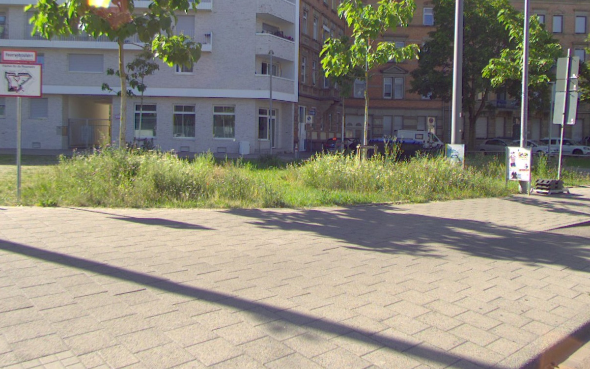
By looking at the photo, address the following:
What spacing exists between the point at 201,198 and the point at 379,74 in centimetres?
4266

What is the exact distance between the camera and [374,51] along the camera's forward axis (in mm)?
12936

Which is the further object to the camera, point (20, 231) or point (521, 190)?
point (521, 190)

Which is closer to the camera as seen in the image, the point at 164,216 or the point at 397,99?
the point at 164,216

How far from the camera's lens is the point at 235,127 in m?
34.2

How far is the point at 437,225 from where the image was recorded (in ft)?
26.1

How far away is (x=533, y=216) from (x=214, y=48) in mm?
27307

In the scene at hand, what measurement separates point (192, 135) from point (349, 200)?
2596 centimetres

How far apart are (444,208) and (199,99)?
87.3 ft

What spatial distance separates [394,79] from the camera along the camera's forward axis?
49.3 metres

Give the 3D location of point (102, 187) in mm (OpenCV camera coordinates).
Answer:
(-3697, 64, 9301)

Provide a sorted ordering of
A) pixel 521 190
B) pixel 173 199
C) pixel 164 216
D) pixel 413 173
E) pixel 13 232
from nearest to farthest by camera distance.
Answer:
pixel 13 232, pixel 164 216, pixel 173 199, pixel 413 173, pixel 521 190

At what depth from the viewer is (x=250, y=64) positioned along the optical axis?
109 ft

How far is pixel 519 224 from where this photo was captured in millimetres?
8601

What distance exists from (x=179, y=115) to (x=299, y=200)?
30497mm

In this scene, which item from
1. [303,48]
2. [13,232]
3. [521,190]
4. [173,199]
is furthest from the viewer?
[303,48]

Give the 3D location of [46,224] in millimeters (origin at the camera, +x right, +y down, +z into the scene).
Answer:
(-3414, 521, 6650)

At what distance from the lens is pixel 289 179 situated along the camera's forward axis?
1413 centimetres

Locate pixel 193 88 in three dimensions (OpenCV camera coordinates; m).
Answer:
(-7.03, -6.39, 33.10)

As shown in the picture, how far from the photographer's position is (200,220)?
24.2 ft

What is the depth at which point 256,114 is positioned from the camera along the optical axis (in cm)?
3428

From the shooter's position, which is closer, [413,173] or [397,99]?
[413,173]

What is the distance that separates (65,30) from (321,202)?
22.2ft
